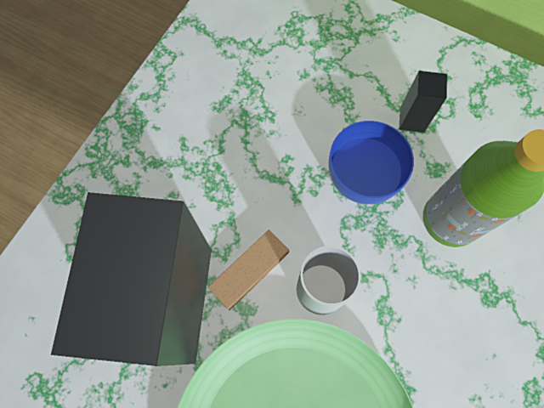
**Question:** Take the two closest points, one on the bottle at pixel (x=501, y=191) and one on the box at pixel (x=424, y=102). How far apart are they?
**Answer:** 7.7 centimeters

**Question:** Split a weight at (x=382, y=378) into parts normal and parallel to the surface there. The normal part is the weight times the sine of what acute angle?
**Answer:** 54°

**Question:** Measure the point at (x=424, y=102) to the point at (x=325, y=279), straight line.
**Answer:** 22.0 centimeters

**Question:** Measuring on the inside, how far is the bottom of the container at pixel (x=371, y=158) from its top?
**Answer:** 3.4 centimeters

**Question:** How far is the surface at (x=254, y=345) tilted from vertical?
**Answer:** 61°

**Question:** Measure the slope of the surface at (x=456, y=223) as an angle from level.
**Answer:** 90°

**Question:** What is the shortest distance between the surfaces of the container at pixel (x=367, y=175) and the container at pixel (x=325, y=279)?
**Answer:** 7.6 centimeters

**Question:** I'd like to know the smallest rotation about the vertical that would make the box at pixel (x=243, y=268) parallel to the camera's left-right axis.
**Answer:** 44°

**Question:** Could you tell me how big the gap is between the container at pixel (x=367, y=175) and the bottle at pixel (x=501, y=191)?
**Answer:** 3.2 centimeters

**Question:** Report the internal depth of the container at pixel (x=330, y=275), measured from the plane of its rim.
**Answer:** 8.9 centimeters

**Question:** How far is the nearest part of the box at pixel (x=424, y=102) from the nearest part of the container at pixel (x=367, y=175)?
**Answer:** 2.3 centimeters

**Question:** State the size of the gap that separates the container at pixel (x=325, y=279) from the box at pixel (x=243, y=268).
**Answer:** 2.6 centimeters

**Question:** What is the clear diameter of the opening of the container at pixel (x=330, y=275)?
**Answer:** 5.1 centimeters

